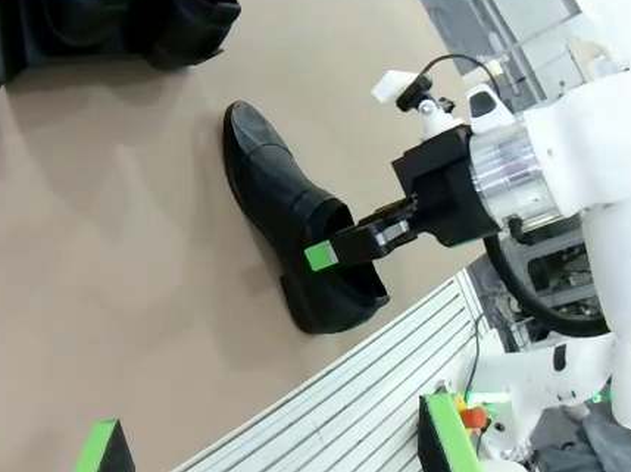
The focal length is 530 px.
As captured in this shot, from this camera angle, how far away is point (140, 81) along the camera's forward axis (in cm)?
53.0

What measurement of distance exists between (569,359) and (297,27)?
69.6 centimetres

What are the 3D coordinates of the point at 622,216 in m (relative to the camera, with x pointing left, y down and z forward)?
(-0.235, -0.018, 0.362)

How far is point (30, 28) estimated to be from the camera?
383 mm

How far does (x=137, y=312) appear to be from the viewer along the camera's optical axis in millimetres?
455

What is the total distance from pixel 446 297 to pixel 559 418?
7.655 feet

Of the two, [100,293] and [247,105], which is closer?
[100,293]

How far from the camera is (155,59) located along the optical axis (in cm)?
45.9

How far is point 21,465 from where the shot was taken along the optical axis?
1.126 feet

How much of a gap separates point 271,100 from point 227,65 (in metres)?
0.072

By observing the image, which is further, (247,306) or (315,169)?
(315,169)

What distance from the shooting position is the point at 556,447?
103.00 inches

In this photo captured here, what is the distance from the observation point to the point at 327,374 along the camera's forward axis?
76.4cm

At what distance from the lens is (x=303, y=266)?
1.728 ft

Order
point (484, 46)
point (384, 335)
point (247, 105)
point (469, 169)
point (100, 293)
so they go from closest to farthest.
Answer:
point (469, 169), point (100, 293), point (247, 105), point (384, 335), point (484, 46)

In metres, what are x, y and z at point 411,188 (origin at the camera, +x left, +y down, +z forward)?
(-0.078, -0.038, 0.429)

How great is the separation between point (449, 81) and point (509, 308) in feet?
6.773

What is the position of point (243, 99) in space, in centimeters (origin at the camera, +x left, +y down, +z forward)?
(8.4, -16.4, 62.2)

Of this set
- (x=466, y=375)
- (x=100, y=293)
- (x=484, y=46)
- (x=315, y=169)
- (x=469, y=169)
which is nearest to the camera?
(x=469, y=169)

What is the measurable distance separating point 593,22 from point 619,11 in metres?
0.225

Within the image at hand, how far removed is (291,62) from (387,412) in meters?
0.552

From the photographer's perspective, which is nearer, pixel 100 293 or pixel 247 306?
pixel 100 293

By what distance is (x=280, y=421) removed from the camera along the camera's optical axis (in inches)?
26.97
